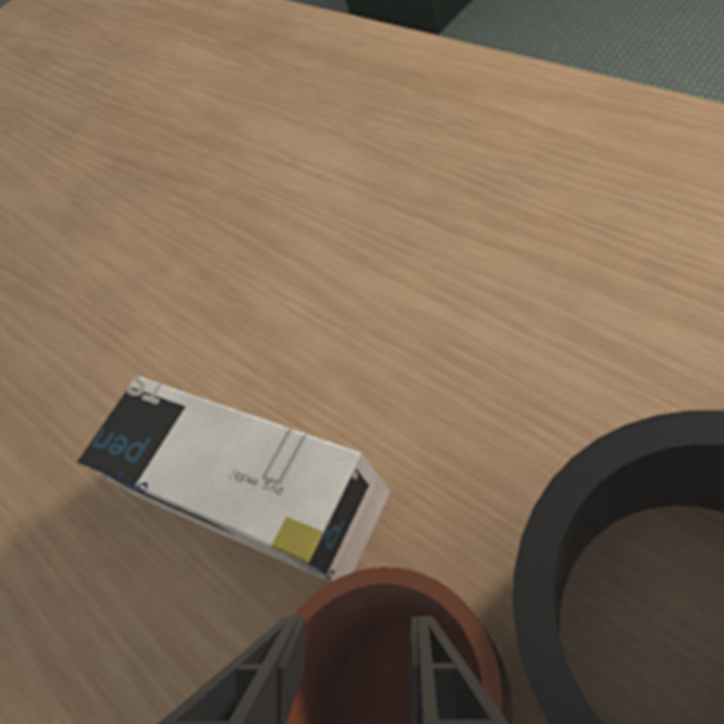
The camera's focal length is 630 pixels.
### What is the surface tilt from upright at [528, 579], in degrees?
About 90 deg

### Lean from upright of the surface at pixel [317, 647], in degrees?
About 1 deg

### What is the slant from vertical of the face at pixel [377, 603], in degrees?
About 1 deg

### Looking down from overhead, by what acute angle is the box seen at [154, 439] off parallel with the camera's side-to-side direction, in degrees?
About 27 deg

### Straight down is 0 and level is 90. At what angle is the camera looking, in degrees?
About 36 deg

